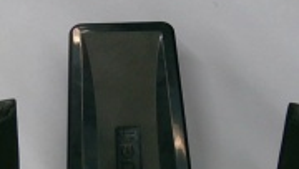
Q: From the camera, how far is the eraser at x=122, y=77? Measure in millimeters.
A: I'd estimate 154 millimeters.
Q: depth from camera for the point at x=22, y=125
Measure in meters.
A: Depth: 0.170 meters.
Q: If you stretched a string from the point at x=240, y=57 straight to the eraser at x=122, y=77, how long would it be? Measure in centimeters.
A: They're about 7.4 centimeters apart.
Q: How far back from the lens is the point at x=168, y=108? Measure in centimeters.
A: It's roughly 15.0 centimeters from the lens.
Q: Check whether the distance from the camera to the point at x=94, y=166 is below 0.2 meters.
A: yep
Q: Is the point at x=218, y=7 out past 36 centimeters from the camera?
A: nope
